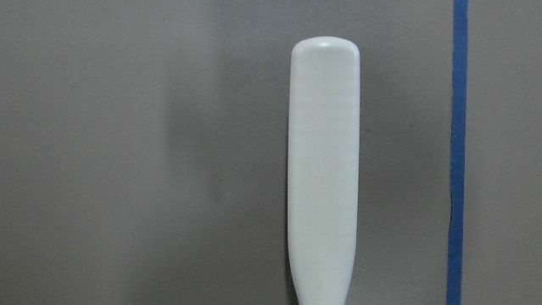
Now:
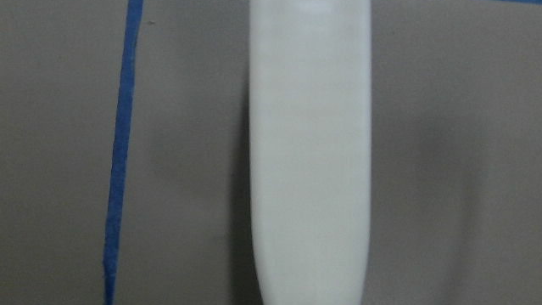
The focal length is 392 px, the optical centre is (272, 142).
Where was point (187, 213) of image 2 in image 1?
out of view
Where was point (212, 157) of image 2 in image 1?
out of view
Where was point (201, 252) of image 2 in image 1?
out of view
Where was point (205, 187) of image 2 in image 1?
out of view
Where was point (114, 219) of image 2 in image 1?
out of view
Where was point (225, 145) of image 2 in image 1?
out of view
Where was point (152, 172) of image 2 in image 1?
out of view
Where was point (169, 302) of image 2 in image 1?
out of view
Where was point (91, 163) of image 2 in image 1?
out of view
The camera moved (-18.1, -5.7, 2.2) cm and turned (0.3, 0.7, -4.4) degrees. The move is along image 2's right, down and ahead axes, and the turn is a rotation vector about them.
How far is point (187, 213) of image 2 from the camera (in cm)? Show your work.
Match in image 1: out of view, so can't triangulate
Depth by eye ≈ 25.5 cm
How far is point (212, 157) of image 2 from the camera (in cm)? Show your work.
Match in image 1: out of view, so can't triangulate
Depth by eye ≈ 25.5 cm
